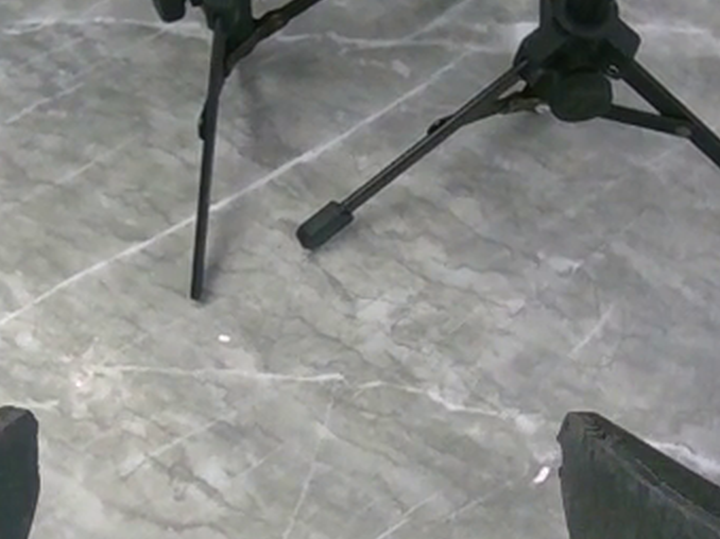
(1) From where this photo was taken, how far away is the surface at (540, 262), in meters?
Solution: Its depth is about 0.370 meters.
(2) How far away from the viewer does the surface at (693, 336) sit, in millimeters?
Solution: 366 millimeters.
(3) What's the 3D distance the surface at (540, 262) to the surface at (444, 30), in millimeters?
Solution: The distance is about 109 millimeters.
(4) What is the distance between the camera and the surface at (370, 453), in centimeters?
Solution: The surface at (370, 453) sits about 34.1 centimeters away.
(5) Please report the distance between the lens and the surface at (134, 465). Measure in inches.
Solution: It's about 13.1 inches away.
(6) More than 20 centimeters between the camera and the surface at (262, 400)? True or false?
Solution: true
